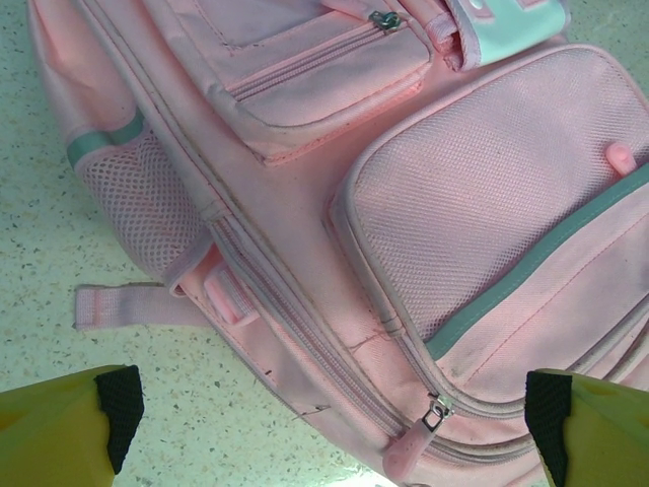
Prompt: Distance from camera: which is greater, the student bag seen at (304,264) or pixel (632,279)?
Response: pixel (632,279)

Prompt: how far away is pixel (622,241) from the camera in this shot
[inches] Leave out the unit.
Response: 8.8

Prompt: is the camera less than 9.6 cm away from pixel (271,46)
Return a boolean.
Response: false

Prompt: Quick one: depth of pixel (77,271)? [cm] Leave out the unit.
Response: 24.7

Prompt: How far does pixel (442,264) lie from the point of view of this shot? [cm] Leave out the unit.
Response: 18.0

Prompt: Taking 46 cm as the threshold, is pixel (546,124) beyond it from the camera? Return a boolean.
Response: false

